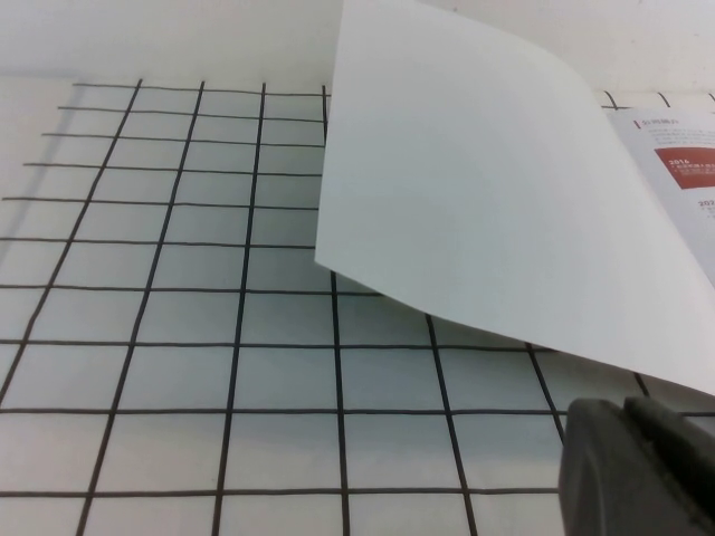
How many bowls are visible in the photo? There are zero bowls visible in the photo.
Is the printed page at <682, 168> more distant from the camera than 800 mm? No.
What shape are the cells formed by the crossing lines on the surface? The cells formed by the crossing lines are four-sided, like squares or rectangles.
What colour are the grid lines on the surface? The grid lines are black.
